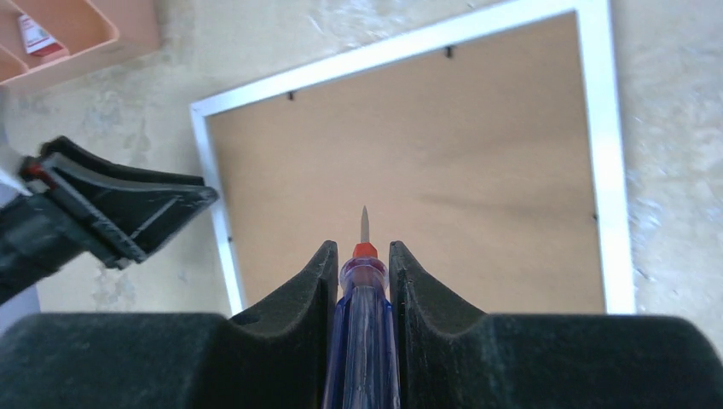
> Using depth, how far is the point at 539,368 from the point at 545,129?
Approx. 23.7 centimeters.
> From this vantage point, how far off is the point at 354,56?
Approx. 28.4 centimeters.
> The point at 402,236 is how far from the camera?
Approx. 28.8 centimeters.
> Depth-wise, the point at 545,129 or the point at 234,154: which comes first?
The point at 545,129.
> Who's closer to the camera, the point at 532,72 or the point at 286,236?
The point at 532,72.
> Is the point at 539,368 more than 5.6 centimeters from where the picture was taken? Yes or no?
No.
